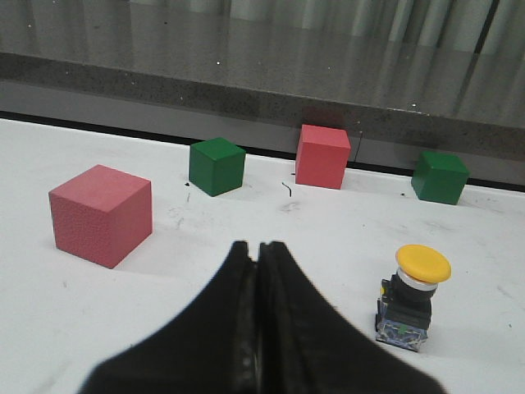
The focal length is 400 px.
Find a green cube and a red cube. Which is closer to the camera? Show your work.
Green cube: at (216, 159), depth ≈ 44.2 cm
Red cube: at (101, 208), depth ≈ 31.7 cm
Depths: 31.7 < 44.2
Closer: red cube
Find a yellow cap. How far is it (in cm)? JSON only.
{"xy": [423, 263], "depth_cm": 28.6}
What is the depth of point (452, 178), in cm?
50.0
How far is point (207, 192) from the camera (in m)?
0.46
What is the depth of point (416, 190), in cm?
53.3
